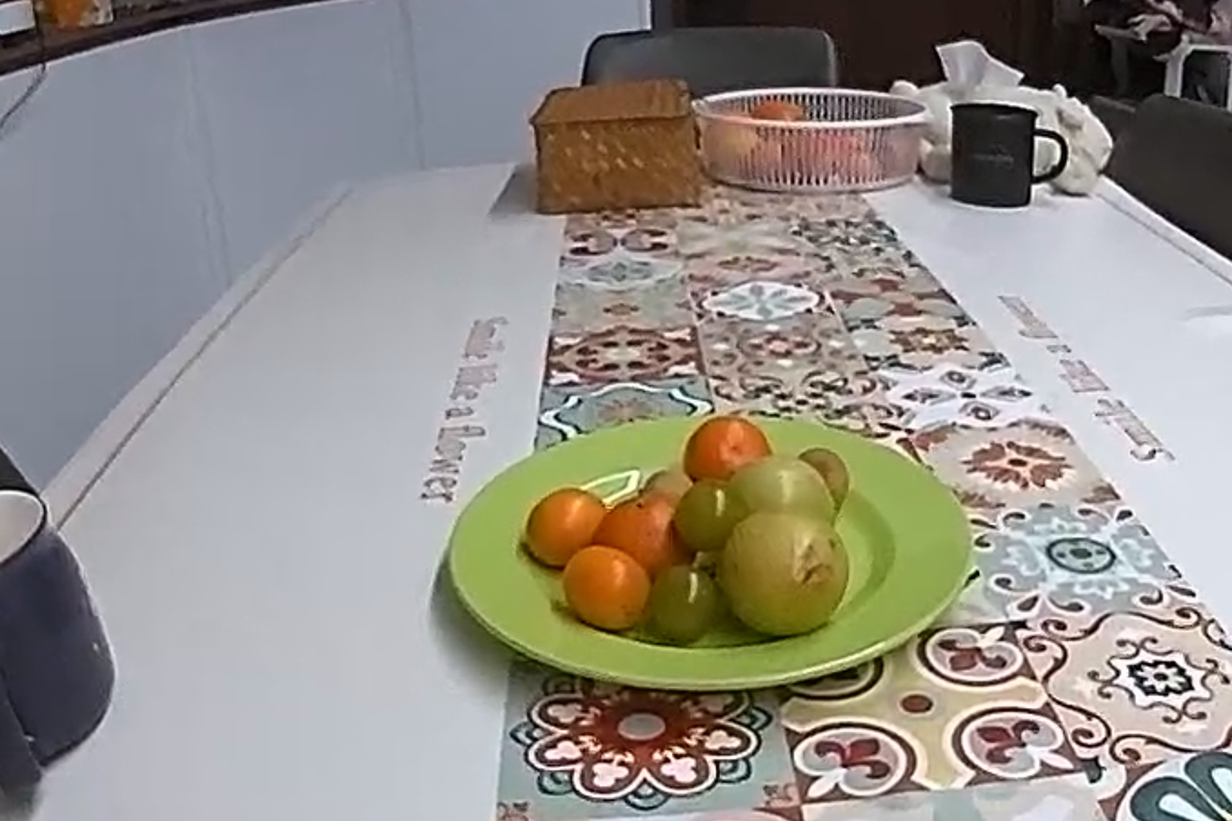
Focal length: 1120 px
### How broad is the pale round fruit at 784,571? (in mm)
48 mm

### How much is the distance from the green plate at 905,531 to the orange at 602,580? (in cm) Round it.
14 cm

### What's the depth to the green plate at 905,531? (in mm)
471 mm

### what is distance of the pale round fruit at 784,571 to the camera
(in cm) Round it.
40 cm

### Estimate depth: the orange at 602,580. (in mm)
422 mm

